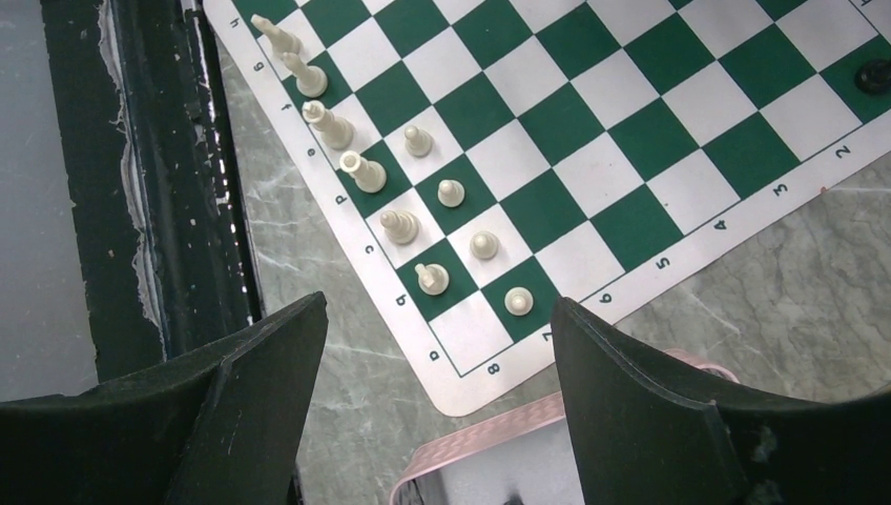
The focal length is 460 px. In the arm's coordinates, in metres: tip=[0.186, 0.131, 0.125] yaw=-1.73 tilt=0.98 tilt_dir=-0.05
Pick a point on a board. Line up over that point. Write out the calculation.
Board: pixel (641, 123)
Spot straight below the gripper: (476, 303)
Gap right in the image ≈ 0.095 m
Gap up in the image ≈ 0.102 m
Image right, in the arm's axes = (cos(yaw), sin(yaw)) = (cos(-1.73), sin(-1.73)) = (-0.159, -0.987)
Image up, in the arm's axes = (-sin(yaw), cos(yaw)) = (0.987, -0.159)
Move = gap right * image right + gap up * image up = 0.095 * (-0.159, -0.987) + 0.102 * (0.987, -0.159) = (0.086, -0.110) m
Goal = tip + move = (0.186, 0.131) + (0.086, -0.110) = (0.272, 0.021) m
Length of the move = sqrt(0.086^2 + (-0.110)^2) = 0.140 m
Lined up to begin with (within 0.02 m)? 0.140 >= 0.02, so no
